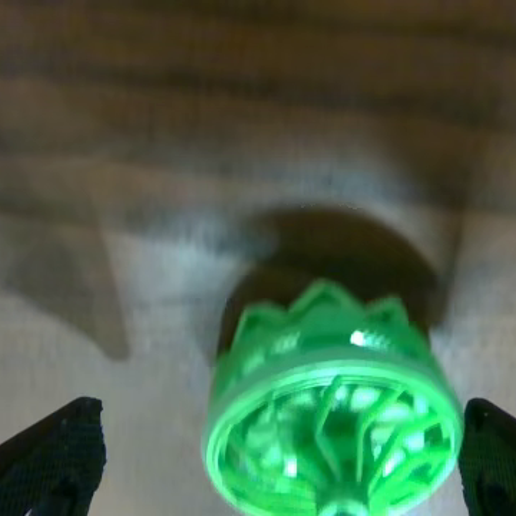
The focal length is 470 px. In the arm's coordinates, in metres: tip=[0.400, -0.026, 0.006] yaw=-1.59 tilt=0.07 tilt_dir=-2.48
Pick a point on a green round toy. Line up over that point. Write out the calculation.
Green round toy: pixel (333, 432)
Spot straight below the gripper: (270, 423)
Gap right in the image ≈ 0.012 m
Gap up in the image ≈ 0.007 m
Image right, in the arm's axes = (cos(yaw), sin(yaw)) = (cos(-1.59), sin(-1.59)) = (-0.019, -1.000)
Image up, in the arm's axes = (-sin(yaw), cos(yaw)) = (1.000, -0.019)
Move = gap right · image right + gap up · image up = 0.012 · (-0.019, -1.000) + 0.007 · (1.000, -0.019) = (0.007, -0.012) m
Target = tip + move = (0.400, -0.026) + (0.007, -0.012) = (0.407, -0.038) m
Length of the move = √(0.007² + (-0.012)²) = 0.014 m
Lined up to begin with (within 0.02 m)? 0.014 < 0.02, so yes
